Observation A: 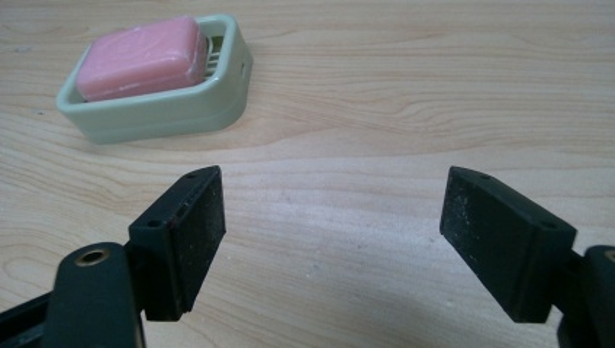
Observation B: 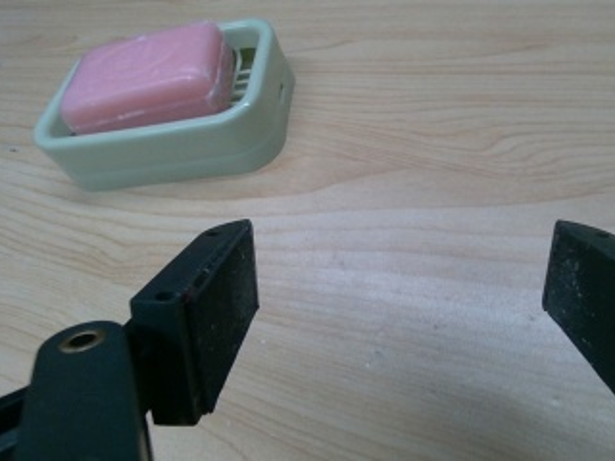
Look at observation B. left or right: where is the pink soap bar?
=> left
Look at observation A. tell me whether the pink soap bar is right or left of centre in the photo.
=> left
